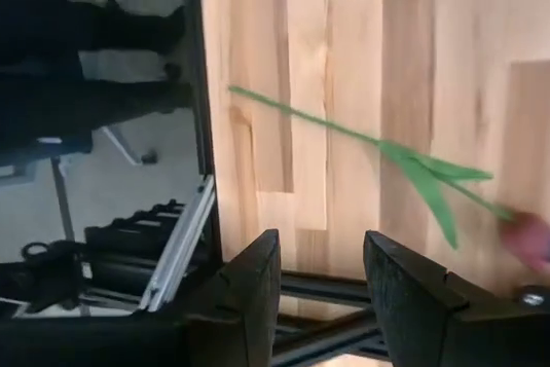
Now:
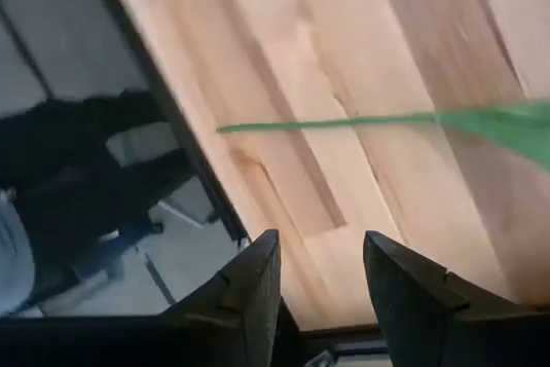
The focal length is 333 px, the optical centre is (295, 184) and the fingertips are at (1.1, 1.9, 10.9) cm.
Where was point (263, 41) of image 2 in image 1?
[290, 39]
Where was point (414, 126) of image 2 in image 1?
[364, 143]
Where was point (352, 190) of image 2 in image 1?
[307, 170]
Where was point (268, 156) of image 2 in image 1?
[258, 123]
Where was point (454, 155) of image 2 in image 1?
[380, 171]
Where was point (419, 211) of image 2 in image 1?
[345, 200]
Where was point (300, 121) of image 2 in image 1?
[293, 108]
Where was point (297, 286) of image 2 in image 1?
[236, 221]
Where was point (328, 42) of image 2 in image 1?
[334, 67]
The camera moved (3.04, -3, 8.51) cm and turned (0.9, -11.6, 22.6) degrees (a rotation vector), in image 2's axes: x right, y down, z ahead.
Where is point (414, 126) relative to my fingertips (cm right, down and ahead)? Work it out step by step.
Match in image 1: (364, 143)
Lens distortion: small
Without the rotation = (364, 143) rotated by (-0.9, 11.6, -22.6) degrees = (414, 108)
Disparity in y = 108 - 126 = -18 px
Pixels from centre = 108 - 184 = -76 px
Depth = (focal length * move down - pixels from centre * move ahead) / disparity = (333 * (-3) - (-76) * 8.51) / (-18) = (-999 - (-646.76)) / (-18) = -352.24 / (-18) = 19.6 cm
Right of the camera = (x - centre x) * depth / focal length = (414 - 295) * 19.6 / 333 = 7.0 cm
Down from the camera = (y - centre y) * depth / focal length = (126 - 184) * 19.6 / 333 = -3.4 cm
From the fingertips = (right, down, depth) - fingertips = (7.0, -3.4, 19.6) - (1.1, 1.9, 10.9) = (5.9, -5.3, 8.7) cm
Is that point where the fingertips would close? no
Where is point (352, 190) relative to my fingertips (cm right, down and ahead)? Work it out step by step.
Match in image 1: (307, 170)
Lens distortion: small
Without the rotation = (307, 170) rotated by (-0.9, 11.6, -22.6) degrees = (369, 158)
Disparity in y = 158 - 190 = -32 px
Pixels from centre = 158 - 184 = -26 px
Depth = (focal length * move down - pixels from centre * move ahead) / disparity = (333 * (-3) - (-26) * 8.51) / (-32) = (-999 - (-221.26)) / (-32) = -777.74 / (-32) = 24.3 cm
Right of the camera = (x - centre x) * depth / focal length = (352 - 295) * 24.3 / 333 = 4.2 cm
Down from the camera = (y - centre y) * depth / focal length = (190 - 184) * 24.3 / 333 = 0.4 cm
From the fingertips = (right, down, depth) - fingertips = (4.2, 0.4, 24.3) - (1.1, 1.9, 10.9) = (3.1, -1.5, 13.4) cm
Is that point where the fingertips would close? no
